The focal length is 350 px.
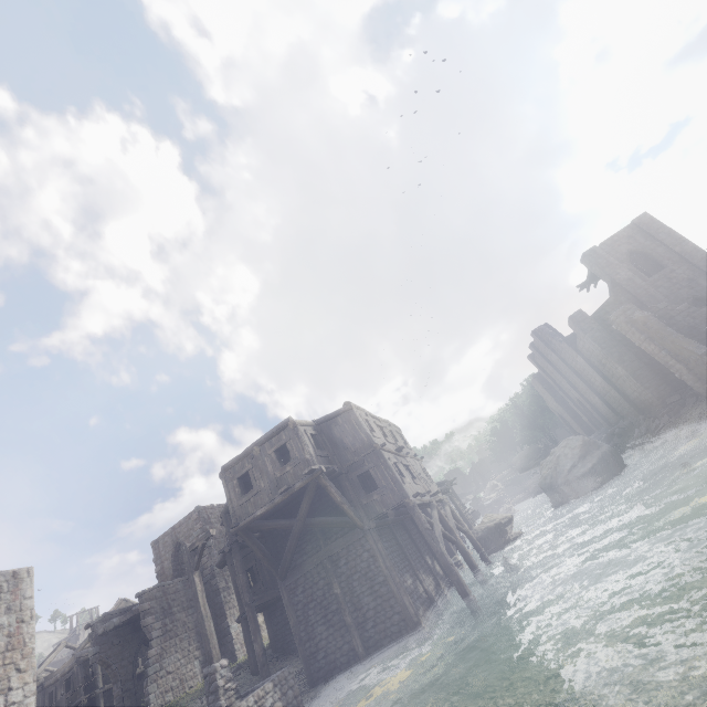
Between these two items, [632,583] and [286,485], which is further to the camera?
[286,485]

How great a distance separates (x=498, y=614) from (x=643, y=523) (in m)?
6.20

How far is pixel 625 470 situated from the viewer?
930 inches

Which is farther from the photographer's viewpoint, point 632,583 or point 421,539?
point 421,539

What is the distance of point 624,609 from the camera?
792cm

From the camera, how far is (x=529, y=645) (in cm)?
866

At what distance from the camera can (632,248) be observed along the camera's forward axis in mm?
29922

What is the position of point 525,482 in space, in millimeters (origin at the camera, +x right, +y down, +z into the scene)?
(31981, 23960, 65812)

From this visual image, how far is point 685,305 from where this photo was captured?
23109mm

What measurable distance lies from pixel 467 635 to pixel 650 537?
6557 millimetres

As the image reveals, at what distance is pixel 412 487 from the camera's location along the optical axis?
1775 cm

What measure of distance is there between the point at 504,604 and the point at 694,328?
71.4 ft

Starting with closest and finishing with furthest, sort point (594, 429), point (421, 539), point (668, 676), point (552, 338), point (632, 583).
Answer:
point (668, 676) < point (632, 583) < point (421, 539) < point (552, 338) < point (594, 429)

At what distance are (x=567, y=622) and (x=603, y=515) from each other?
10.4 metres

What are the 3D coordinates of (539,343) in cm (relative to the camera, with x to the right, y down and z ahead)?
(2124, -120, 4034)

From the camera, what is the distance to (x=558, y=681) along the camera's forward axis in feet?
22.1

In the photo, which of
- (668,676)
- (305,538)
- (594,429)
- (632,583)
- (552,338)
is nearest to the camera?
(668,676)

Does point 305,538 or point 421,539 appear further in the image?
point 421,539

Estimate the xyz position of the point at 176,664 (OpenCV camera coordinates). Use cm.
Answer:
(-1093, 1917, 2180)

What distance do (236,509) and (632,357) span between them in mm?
29686

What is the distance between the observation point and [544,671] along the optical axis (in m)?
7.34

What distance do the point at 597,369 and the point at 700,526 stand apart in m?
25.9

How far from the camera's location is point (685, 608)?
6.68 meters
